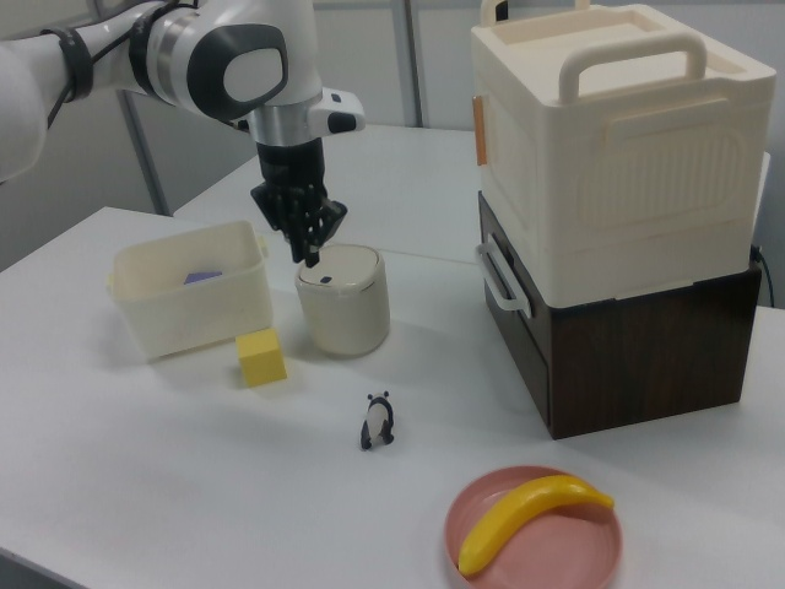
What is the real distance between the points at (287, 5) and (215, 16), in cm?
7.5
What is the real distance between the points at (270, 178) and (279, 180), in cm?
1.2
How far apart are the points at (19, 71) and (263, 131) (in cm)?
28.3
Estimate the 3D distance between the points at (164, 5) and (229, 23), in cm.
9.3
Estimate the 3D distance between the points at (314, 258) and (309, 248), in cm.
1.4
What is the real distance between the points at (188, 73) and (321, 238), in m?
0.272
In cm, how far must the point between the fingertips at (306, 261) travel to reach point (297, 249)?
2.1
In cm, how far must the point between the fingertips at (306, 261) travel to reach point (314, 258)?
2.8
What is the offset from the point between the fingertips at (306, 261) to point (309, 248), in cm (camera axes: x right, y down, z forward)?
0.8, -1.5, -2.9
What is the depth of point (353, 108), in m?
0.817
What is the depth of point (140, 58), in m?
0.721
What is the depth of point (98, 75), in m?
0.722
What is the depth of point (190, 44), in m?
0.681
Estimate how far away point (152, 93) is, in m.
0.749
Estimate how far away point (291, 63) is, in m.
0.758
